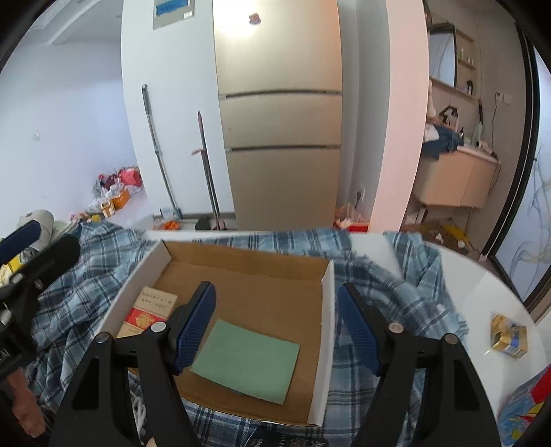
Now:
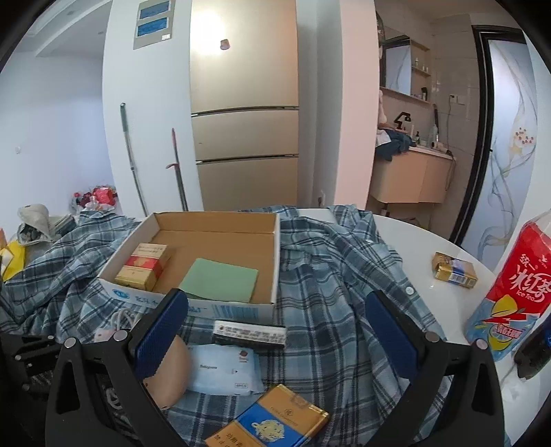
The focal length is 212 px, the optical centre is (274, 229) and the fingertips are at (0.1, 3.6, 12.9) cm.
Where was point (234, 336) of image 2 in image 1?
out of view
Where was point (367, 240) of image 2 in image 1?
[438, 306]
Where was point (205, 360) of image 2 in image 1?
out of view
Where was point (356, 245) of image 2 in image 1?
[428, 319]
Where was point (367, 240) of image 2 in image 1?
[438, 307]
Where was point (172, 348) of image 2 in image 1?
out of view
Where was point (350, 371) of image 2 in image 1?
out of view
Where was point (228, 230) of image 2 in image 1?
[262, 272]
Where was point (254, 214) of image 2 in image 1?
[299, 256]
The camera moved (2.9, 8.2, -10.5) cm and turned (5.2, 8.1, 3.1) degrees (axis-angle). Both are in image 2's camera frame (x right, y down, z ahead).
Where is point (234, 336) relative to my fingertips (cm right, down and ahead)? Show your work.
Same point in image 1: out of view, so can't triangulate
Estimated depth ≈ 16.2 cm
Right of the camera ≈ -3.4 cm
Down from the camera ≈ 9.1 cm
Offset = (right, down, depth) - fingertips = (-3.4, 9.1, 16.2) - (0.1, 3.6, 12.9) = (-3.5, 5.5, 3.3) cm
Is that point where the fingertips would close? no
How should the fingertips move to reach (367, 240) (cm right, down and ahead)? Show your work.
Same point in image 1: (438, 306)
Lens distortion: too large to triangulate
Estimated depth ≈ 30.1 cm
Right of the camera ≈ 14.2 cm
Down from the camera ≈ 1.7 cm
Offset = (right, down, depth) - fingertips = (14.2, 1.7, 30.1) - (0.1, 3.6, 12.9) = (14.1, -1.9, 17.2) cm
Is that point where the fingertips would close? no
